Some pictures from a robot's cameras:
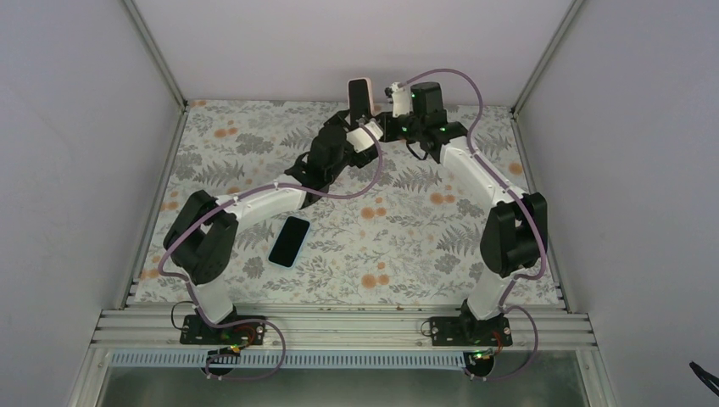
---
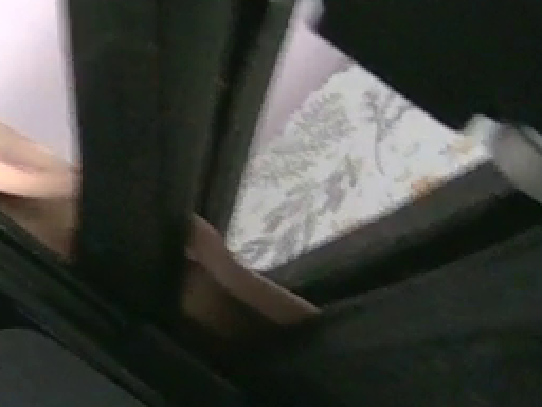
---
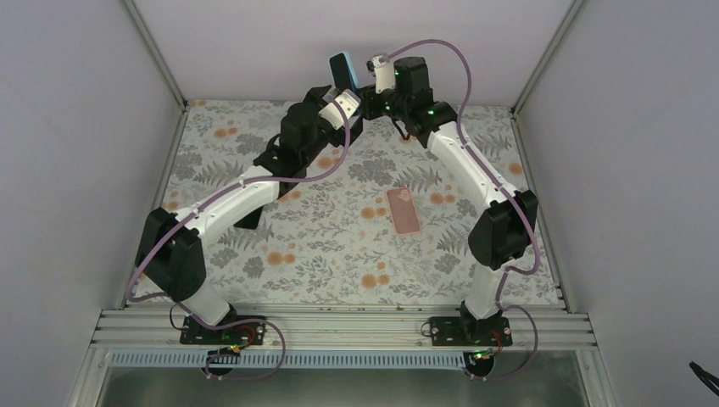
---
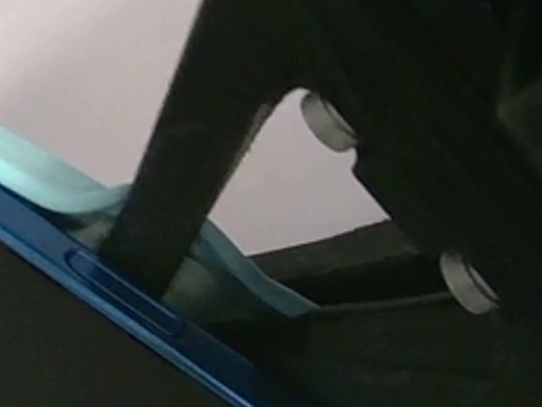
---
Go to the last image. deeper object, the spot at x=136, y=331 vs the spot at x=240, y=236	spot at x=240, y=236
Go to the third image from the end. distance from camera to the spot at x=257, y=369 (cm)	8.7
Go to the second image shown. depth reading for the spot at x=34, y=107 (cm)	42.6
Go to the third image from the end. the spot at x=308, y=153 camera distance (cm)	50.5
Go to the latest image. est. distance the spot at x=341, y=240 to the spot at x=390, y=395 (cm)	3.3
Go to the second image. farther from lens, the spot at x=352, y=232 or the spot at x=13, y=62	spot at x=13, y=62
